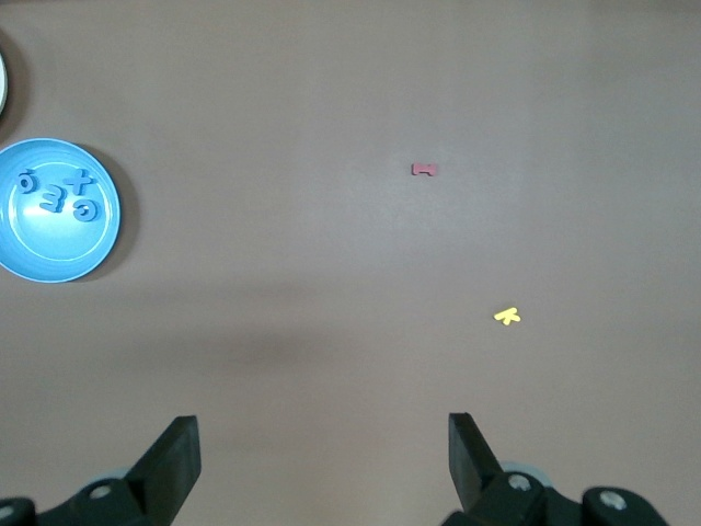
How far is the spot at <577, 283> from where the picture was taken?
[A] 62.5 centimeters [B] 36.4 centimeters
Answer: A
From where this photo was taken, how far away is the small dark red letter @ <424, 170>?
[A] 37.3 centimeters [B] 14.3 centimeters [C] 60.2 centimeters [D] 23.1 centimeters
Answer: C
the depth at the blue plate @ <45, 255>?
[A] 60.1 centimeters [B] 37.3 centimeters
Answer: A
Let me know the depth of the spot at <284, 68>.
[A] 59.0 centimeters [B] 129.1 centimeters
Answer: A
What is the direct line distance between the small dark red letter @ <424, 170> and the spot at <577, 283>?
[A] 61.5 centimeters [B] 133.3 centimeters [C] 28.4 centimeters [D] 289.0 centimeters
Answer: C
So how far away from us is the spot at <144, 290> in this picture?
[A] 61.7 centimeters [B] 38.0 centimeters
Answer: A
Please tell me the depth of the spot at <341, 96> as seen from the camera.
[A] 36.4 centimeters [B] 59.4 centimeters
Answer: B
